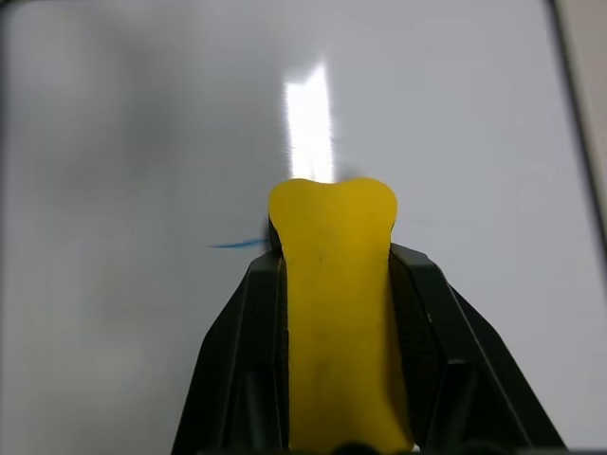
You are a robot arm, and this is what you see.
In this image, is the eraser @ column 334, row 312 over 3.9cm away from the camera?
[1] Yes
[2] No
[1]
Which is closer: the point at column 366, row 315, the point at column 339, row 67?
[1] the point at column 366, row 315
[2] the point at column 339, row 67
[1]
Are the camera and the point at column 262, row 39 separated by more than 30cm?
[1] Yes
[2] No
[2]
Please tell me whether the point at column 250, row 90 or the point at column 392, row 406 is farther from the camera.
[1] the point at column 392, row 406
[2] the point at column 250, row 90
[2]
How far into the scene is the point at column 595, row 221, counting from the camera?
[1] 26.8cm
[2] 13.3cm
[2]
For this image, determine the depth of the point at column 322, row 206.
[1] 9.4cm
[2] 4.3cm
[1]
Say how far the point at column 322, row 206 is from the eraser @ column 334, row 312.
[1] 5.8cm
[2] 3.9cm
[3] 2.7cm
[3]
